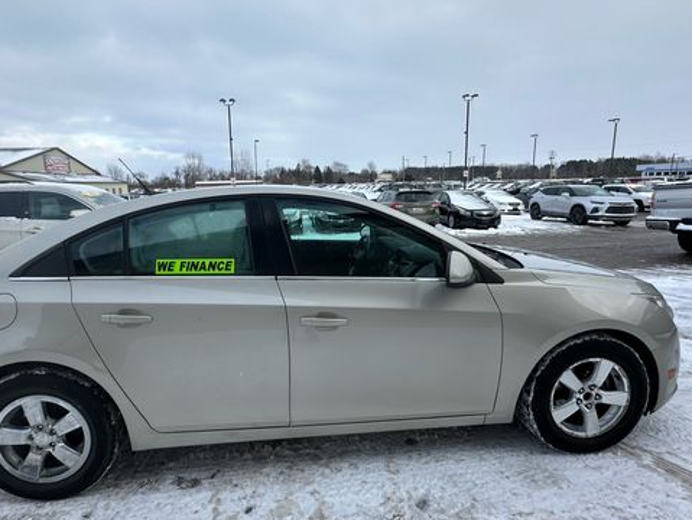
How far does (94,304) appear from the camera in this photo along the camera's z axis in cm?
222

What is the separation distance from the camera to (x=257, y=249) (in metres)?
2.47

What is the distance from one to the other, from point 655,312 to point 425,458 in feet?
5.43

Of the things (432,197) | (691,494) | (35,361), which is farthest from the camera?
(432,197)

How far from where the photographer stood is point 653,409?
3001mm

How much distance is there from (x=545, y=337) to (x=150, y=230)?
7.62 ft

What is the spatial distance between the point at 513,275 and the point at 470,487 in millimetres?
1211

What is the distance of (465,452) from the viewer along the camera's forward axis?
2879 millimetres

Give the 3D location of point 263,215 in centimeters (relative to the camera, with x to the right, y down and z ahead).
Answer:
(-47, -25, 252)

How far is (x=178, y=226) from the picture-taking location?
2451mm

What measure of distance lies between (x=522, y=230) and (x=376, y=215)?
15150 millimetres

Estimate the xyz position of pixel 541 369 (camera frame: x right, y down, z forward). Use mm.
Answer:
(1134, 638, 2774)

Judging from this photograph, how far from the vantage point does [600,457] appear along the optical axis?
9.47 feet

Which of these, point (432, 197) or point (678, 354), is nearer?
point (678, 354)

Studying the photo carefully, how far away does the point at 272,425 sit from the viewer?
2503 millimetres

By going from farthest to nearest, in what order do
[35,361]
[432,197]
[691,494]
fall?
[432,197], [691,494], [35,361]

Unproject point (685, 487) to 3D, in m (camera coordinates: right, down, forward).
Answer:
(1.84, 1.24, 2.66)

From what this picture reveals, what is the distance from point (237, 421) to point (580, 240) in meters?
13.5

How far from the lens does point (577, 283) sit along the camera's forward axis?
2815 millimetres

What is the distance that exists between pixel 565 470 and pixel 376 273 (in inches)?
62.4

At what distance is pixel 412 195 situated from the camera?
16355 millimetres

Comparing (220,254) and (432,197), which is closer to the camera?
(220,254)
